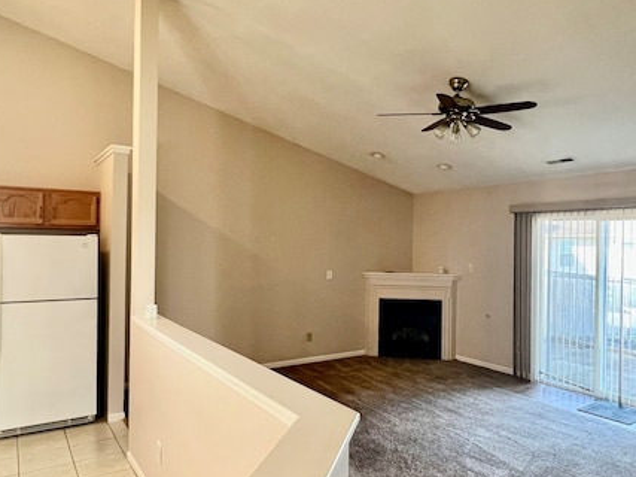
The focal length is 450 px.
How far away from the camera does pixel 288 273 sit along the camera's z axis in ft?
19.6

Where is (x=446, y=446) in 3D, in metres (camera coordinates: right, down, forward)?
(1.02, 1.64, 3.47)

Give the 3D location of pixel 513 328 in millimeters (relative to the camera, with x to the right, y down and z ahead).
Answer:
(2410, 1110, 5377)

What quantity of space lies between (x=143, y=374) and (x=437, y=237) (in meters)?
4.66

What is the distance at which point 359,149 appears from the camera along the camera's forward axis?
18.3ft

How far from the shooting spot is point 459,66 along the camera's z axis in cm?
323

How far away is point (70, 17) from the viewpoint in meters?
4.11

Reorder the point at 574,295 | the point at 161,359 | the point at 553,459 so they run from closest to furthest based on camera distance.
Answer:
1. the point at 161,359
2. the point at 553,459
3. the point at 574,295

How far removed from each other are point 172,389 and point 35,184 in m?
3.15

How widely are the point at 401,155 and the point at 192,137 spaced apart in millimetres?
2451

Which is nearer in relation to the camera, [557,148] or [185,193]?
[557,148]

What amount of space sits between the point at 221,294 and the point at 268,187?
1.46m

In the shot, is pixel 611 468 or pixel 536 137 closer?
pixel 611 468

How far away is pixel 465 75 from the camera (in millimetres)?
3311

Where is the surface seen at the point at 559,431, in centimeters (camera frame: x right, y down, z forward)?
(207, 165, 369)

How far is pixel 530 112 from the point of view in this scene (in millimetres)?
3630

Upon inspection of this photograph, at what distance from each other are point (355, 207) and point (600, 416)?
3838 mm

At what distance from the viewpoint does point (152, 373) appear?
285 cm

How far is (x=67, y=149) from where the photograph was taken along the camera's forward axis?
4724mm

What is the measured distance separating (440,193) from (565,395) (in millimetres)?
3136

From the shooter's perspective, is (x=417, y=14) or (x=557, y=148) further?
(x=557, y=148)

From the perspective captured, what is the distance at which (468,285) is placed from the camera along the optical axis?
19.8 feet

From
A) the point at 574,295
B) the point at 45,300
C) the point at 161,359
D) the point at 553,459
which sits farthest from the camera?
the point at 574,295
